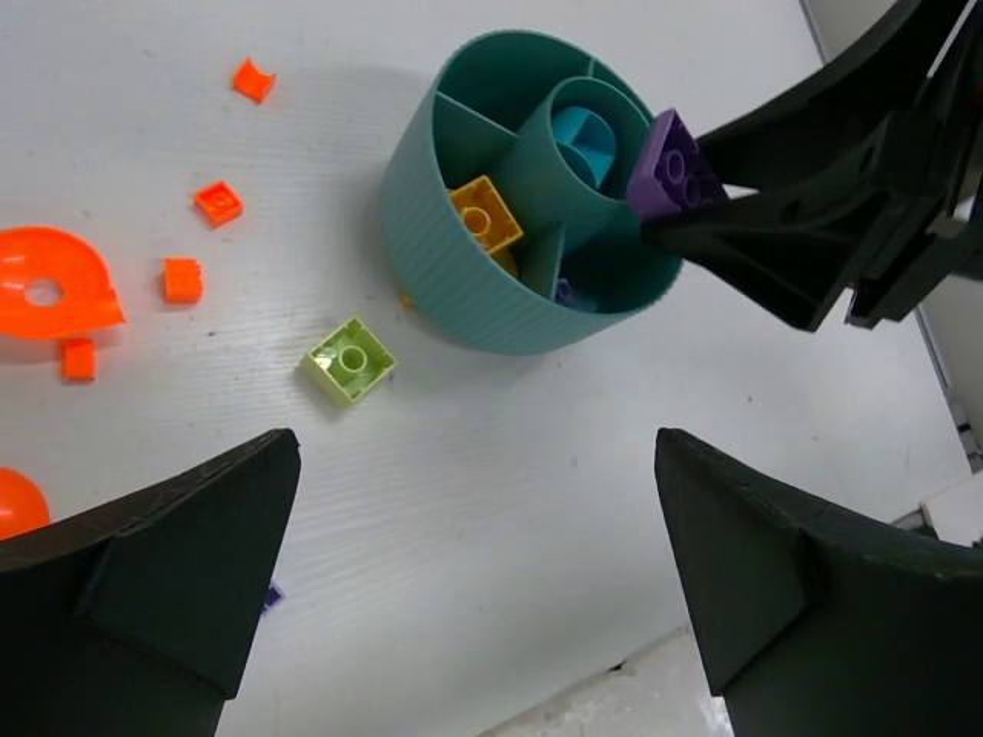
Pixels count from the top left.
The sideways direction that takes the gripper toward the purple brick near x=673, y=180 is right.
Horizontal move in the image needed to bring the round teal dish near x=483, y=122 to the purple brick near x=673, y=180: right.
